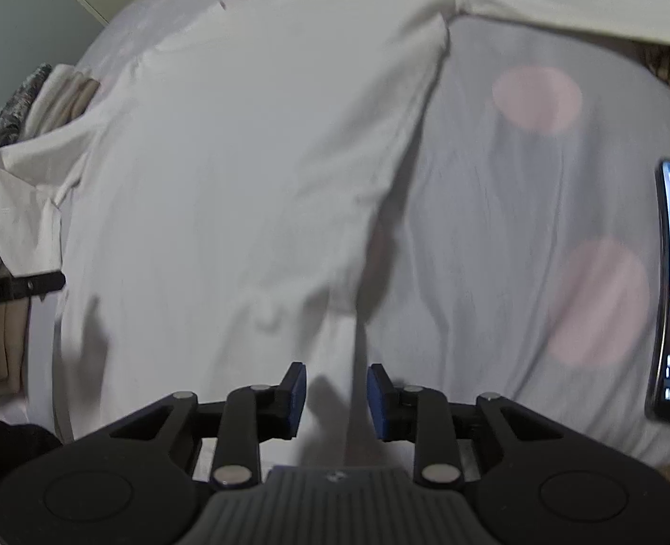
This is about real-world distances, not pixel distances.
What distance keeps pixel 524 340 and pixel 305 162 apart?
173 millimetres

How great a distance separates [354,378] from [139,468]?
0.124 meters

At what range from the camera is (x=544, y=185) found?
0.168 m

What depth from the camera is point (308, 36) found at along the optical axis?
29.1cm

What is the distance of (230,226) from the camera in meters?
0.236

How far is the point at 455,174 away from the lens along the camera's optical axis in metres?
0.190

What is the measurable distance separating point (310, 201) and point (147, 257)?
147mm

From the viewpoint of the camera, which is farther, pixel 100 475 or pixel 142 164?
pixel 142 164

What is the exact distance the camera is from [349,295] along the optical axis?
0.609 ft

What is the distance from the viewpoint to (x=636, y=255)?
13.7 cm

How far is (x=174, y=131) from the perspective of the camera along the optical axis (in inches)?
12.18

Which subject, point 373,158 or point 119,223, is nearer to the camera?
point 373,158

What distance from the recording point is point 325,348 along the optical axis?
0.180 metres

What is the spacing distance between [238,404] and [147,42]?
730 mm

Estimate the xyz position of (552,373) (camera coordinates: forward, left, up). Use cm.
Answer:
(13.8, -10.3, -4.6)

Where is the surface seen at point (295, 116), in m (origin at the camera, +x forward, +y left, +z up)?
(0.250, 0.030, 0.119)

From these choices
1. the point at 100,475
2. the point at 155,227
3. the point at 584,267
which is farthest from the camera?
the point at 155,227

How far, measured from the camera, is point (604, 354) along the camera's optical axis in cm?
13.0

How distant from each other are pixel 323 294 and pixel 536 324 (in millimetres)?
112

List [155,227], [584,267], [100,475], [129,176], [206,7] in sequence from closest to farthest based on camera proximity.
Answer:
[100,475] → [584,267] → [155,227] → [129,176] → [206,7]

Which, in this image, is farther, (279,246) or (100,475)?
(279,246)

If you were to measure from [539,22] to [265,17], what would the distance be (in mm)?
311

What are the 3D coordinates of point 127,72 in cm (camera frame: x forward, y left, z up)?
(40.8, 31.8, 31.2)
